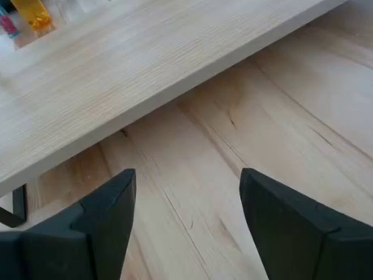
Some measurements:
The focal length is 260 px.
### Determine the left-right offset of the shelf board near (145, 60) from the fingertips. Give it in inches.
About 1.1 inches left.

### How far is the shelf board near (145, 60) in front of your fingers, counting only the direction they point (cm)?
The shelf board near (145, 60) is 13.3 centimeters ahead.

